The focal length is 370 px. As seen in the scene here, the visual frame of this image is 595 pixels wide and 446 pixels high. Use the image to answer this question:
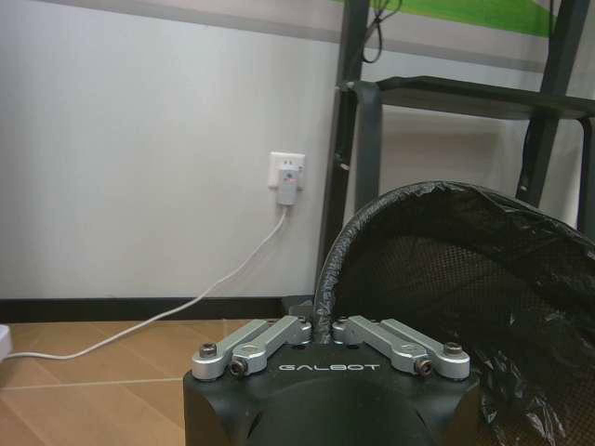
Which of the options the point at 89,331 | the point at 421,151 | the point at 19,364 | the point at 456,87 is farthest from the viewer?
the point at 421,151

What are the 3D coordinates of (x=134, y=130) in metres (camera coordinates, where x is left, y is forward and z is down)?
(0.359, 0.795, -0.214)

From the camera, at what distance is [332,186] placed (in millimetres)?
770

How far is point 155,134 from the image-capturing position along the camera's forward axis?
80.6 cm

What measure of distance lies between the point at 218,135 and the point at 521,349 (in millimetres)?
737

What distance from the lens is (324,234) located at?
801mm

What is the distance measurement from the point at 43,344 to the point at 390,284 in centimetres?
82.8

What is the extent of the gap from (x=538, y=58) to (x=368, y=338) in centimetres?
110.2

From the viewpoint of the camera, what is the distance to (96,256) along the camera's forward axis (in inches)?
33.43

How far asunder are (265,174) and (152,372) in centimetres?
49.2

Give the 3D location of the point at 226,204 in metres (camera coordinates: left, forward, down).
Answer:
(0.173, 0.879, -0.057)

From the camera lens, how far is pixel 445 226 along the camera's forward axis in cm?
24.9

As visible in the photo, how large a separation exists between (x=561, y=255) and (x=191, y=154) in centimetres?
75.2

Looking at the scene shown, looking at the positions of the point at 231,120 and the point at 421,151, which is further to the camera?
the point at 421,151

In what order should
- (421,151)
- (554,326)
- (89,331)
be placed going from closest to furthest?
(554,326) < (89,331) < (421,151)

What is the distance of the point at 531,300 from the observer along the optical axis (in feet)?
0.819

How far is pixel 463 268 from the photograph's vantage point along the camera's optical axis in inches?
10.22

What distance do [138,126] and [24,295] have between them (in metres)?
0.473

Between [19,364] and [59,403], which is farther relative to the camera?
[19,364]

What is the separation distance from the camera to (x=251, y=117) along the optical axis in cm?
83.8

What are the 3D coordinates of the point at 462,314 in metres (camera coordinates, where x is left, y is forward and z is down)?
(-0.118, 0.262, 0.062)

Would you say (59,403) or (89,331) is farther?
(89,331)

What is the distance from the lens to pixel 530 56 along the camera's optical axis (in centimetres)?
93.8
